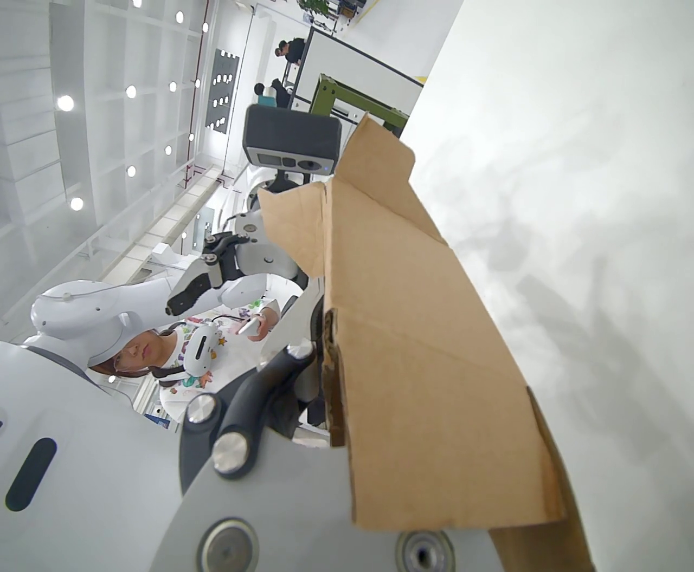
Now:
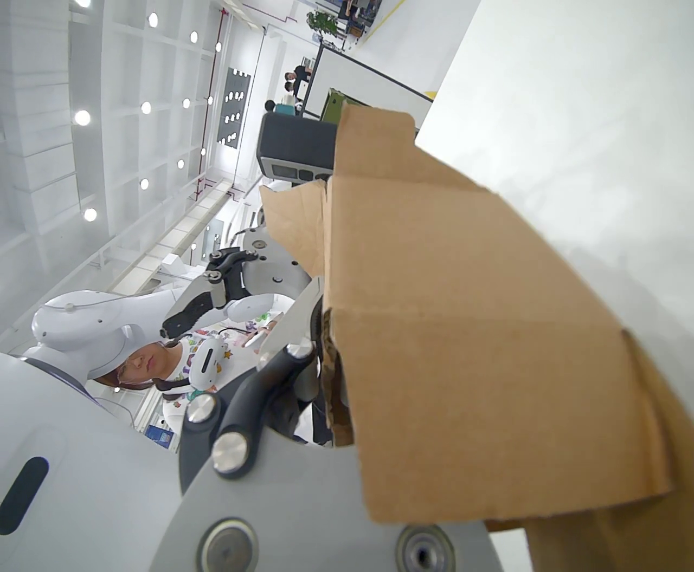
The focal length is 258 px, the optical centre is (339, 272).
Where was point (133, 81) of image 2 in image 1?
[117, 64]
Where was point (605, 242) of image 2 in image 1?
[570, 231]
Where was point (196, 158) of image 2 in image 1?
[183, 144]
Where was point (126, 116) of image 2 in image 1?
[110, 100]
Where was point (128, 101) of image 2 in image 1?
[113, 85]
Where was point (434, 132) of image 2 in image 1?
[422, 122]
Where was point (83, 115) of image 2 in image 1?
[66, 101]
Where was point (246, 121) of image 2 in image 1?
[235, 105]
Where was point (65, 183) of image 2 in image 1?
[50, 172]
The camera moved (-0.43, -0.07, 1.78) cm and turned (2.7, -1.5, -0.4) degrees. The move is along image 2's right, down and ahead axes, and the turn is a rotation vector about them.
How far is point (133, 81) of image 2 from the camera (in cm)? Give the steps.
Same point in image 1: (117, 64)
Lens distortion: too large to triangulate
Depth by eye ≈ 406.9 cm
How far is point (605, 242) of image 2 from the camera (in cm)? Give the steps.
Same point in image 1: (570, 231)
Lens distortion: too large to triangulate
Depth by eye ≈ 16.9 cm
